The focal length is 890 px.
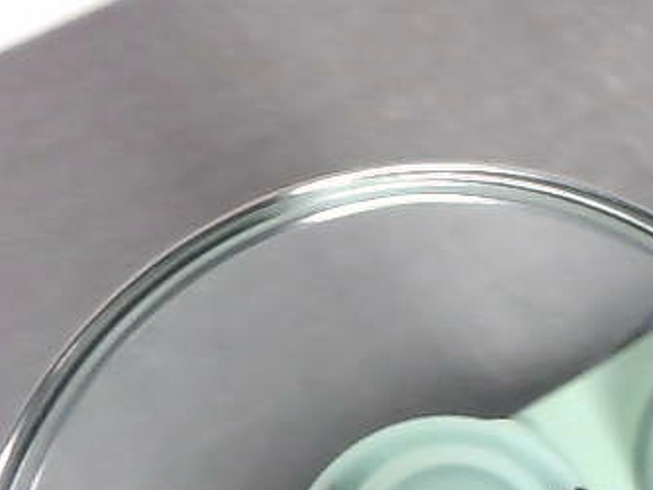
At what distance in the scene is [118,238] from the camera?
50.6 centimetres

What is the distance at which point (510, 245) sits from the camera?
46.7 cm

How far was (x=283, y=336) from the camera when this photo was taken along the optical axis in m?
0.46

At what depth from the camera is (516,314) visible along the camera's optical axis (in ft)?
1.47

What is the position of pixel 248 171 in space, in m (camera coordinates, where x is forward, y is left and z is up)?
(0.517, 0.043, 0.041)

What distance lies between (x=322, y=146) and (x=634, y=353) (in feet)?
0.74

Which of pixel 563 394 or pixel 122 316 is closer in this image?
pixel 122 316

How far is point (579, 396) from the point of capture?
1.185 ft

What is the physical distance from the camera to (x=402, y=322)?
452 millimetres

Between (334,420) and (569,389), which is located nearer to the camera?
(569,389)

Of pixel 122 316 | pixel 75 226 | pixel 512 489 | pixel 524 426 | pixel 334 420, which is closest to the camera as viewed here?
pixel 512 489

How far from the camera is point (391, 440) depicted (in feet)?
0.38

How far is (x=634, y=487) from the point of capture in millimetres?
333

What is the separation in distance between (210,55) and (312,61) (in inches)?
2.44

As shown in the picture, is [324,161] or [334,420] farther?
[324,161]

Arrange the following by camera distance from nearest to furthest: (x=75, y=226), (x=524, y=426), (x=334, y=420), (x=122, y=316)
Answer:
(x=122, y=316), (x=524, y=426), (x=334, y=420), (x=75, y=226)

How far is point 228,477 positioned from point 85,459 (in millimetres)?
68

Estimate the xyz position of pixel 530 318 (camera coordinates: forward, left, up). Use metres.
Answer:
(0.445, -0.104, -0.037)

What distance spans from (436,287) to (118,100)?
0.741 ft

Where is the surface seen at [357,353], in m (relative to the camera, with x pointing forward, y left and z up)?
(0.449, -0.015, -0.055)

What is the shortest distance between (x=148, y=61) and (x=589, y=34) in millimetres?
266

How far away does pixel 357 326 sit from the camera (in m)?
0.46

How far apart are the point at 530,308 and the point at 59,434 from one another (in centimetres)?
32.6
